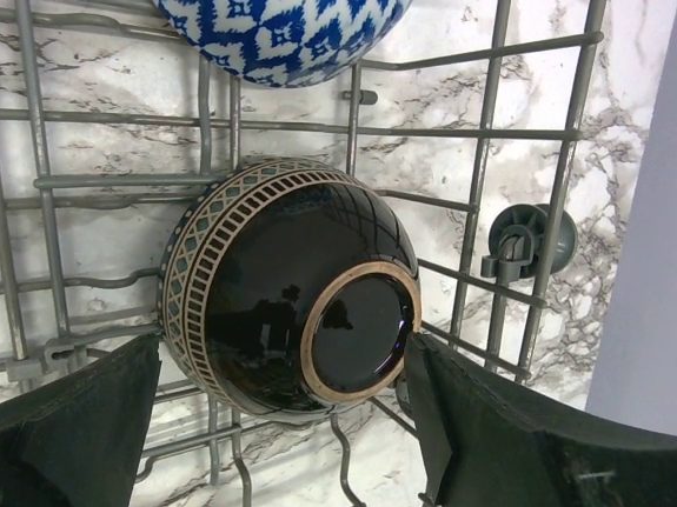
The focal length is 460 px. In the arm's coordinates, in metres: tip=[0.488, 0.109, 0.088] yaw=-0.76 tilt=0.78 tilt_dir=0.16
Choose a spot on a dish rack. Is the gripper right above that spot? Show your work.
Dish rack: at (68, 352)
Spot straight below the gripper: (285, 346)
Gap right in the picture ≈ -0.060 m
Gap up in the picture ≈ -0.009 m
Picture right, in the arm's axes = (cos(yaw), sin(yaw)) = (cos(-0.76), sin(-0.76)) = (0.725, -0.689)
Picture up, in the arm's axes = (-sin(yaw), cos(yaw)) = (0.689, 0.725)
Move = gap right × picture right + gap up × picture up = -0.060 × (0.725, -0.689) + (-0.009) × (0.689, 0.725) = (-0.050, 0.035) m
Goal = tip + move = (0.488, 0.109) + (-0.050, 0.035) = (0.438, 0.144) m
Length of the move = √((-0.050)² + 0.035²) = 0.061 m
Lined up (within 0.02 m)? 0.061 ≥ 0.02, so no
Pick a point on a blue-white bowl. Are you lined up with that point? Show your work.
Blue-white bowl: at (291, 44)
Spot straight below the gripper: (285, 346)
Gap right in the picture ≈ 0.017 m
Gap up in the picture ≈ 0.094 m
Picture right, in the arm's axes = (cos(yaw), sin(yaw)) = (cos(-0.76), sin(-0.76)) = (0.725, -0.689)
Picture up, in the arm's axes = (-sin(yaw), cos(yaw)) = (0.689, 0.725)
Move = gap right × picture right + gap up × picture up = 0.017 × (0.725, -0.689) + 0.094 × (0.689, 0.725) = (0.077, 0.056) m
Goal = tip + move = (0.488, 0.109) + (0.077, 0.056) = (0.565, 0.165) m
Length of the move = √(0.077² + 0.056²) = 0.095 m
Lined up (within 0.02 m)? 0.095 ≥ 0.02, so no
